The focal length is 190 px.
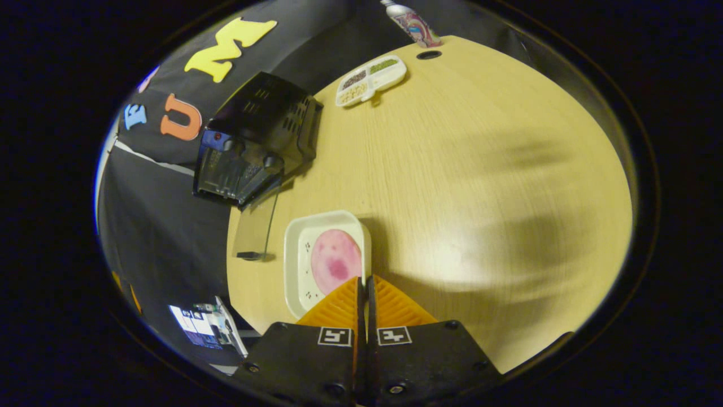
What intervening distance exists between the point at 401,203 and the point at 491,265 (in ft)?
0.35

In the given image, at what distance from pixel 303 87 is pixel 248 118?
0.44 metres

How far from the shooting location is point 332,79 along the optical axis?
49.1 centimetres

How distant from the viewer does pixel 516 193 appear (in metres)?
0.10

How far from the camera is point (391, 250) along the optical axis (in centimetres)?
16.7

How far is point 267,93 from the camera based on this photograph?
240mm

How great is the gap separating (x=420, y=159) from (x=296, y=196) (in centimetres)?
22.7

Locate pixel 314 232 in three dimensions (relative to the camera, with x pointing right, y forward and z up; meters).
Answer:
(-0.060, 0.215, -0.033)

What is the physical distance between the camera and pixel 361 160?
0.746 ft

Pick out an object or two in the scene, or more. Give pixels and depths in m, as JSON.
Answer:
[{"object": "wooden table", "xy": [452, 169], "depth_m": 0.148}, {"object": "white plate", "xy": [295, 265], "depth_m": 0.216}]

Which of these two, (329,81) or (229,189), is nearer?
(229,189)

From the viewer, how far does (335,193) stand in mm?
242

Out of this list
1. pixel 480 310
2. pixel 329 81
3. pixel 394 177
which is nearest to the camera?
pixel 480 310

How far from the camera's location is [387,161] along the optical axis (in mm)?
199

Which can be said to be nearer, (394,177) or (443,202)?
(443,202)

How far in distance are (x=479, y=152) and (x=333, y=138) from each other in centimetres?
23.4

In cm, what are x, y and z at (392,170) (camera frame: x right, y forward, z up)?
(3.3, 19.2, 4.6)

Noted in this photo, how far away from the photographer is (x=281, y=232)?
12.37 inches
